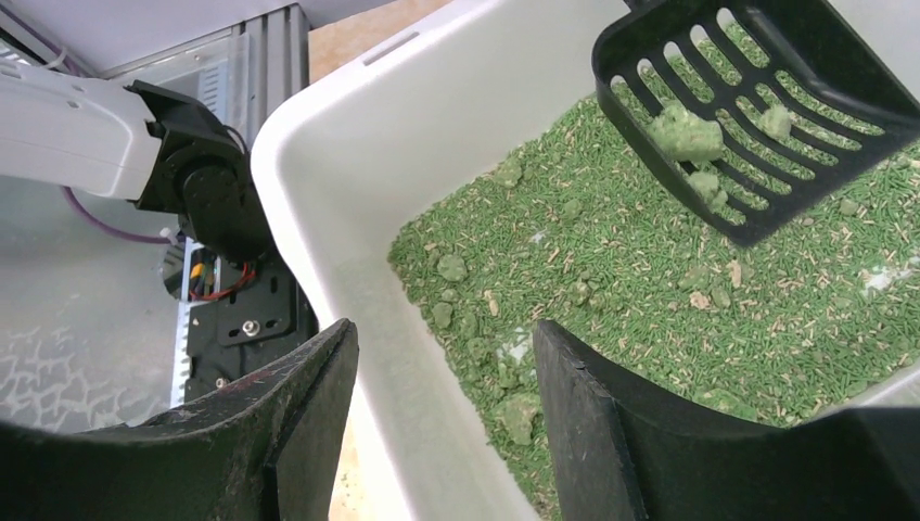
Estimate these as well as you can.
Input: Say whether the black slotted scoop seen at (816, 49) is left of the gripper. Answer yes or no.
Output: no
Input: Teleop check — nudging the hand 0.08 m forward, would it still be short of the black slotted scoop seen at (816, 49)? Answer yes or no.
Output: yes
